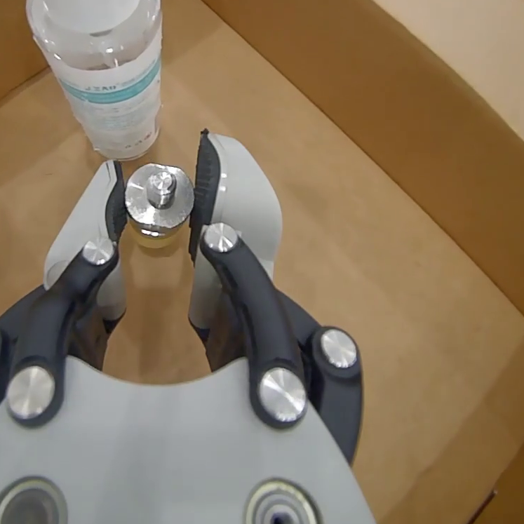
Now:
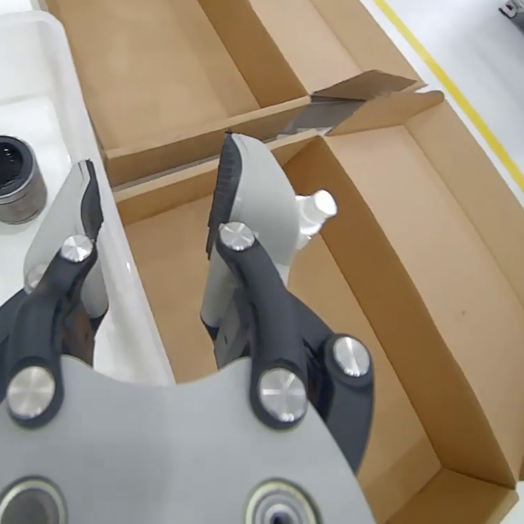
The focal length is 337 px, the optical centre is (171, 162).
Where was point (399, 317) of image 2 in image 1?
[436, 144]
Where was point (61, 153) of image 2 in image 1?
out of view
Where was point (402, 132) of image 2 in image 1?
out of view
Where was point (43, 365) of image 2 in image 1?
on the gripper
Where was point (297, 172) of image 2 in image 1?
out of view
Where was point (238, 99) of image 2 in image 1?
out of view
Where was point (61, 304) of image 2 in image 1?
on the gripper
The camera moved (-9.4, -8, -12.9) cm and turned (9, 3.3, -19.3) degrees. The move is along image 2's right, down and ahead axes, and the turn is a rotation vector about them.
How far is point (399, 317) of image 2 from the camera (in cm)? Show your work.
In image 1: (436, 144)
Lens distortion: too large to triangulate
Estimated depth ≈ 27.8 cm
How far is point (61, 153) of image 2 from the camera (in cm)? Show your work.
In image 1: out of view, so can't triangulate
Estimated depth ≈ 32.7 cm
